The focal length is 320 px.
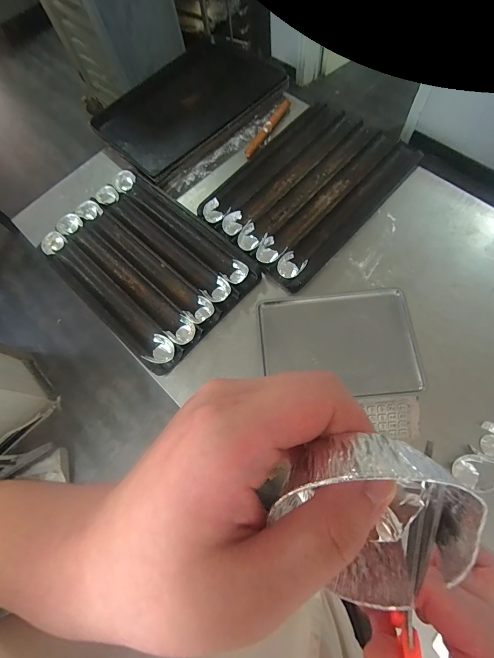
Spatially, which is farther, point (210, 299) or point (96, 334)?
point (96, 334)

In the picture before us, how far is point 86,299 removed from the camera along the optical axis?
0.928 metres

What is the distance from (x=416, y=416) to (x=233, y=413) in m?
0.716

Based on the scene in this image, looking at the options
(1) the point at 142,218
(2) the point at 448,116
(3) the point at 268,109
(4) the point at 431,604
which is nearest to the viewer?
(4) the point at 431,604

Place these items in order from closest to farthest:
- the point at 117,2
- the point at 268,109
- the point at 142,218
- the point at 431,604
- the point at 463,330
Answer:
1. the point at 431,604
2. the point at 463,330
3. the point at 142,218
4. the point at 268,109
5. the point at 117,2

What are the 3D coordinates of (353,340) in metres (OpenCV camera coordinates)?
(0.240, 0.025, 0.714)

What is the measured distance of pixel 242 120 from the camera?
1.090m

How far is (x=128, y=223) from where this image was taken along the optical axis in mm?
1016

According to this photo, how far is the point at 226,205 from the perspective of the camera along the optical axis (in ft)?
3.208

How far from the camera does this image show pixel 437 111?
1817mm

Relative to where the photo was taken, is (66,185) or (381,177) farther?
(66,185)

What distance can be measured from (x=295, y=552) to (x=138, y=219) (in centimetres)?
107.7

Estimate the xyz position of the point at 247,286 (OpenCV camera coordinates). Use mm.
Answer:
(1, -118, 874)

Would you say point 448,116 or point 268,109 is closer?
point 268,109

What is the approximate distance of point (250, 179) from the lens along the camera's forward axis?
997 millimetres

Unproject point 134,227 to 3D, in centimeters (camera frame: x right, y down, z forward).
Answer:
(-35.9, -32.4, 100.7)

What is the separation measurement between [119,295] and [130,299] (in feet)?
0.134

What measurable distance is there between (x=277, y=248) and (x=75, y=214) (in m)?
0.658

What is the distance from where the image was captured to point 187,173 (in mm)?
1070

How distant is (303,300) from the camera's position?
2.456 feet

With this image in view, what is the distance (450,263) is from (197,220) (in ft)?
2.397

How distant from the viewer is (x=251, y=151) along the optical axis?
1.055 metres

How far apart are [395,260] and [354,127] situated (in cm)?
47.5
